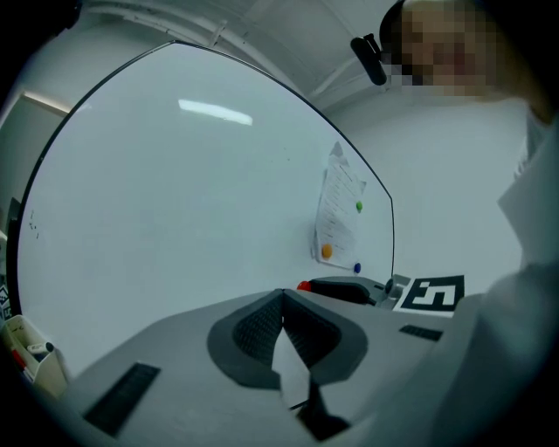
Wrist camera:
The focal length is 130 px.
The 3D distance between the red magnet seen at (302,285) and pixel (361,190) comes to 38 cm.
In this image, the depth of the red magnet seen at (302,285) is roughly 19 cm.
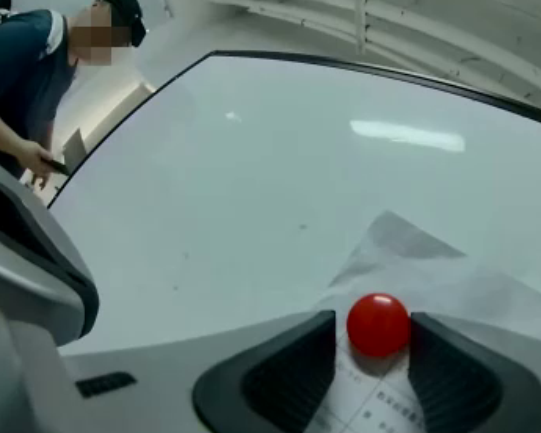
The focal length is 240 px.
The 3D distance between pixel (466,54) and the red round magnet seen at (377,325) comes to 164 cm.
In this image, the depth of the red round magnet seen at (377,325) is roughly 10 cm.
